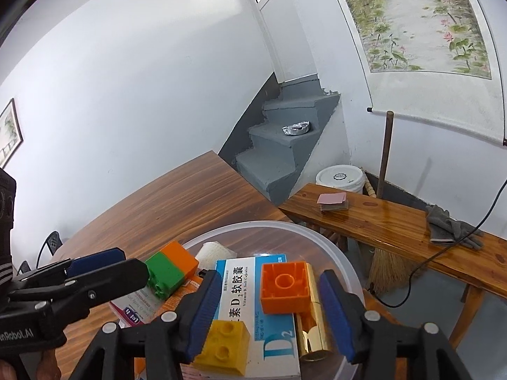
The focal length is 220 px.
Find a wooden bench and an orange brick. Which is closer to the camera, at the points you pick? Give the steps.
Wooden bench: at (414, 232), depth ~ 57.2 cm
Orange brick: at (285, 288), depth ~ 13.3 cm
Depths: 13.3 < 57.2
Answer: orange brick
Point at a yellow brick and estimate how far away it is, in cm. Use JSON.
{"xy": [223, 342], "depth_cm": 10.6}
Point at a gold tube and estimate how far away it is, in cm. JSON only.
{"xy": [313, 334], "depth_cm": 12.4}
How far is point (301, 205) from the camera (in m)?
0.87
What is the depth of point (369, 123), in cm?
103.9
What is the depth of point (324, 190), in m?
0.91
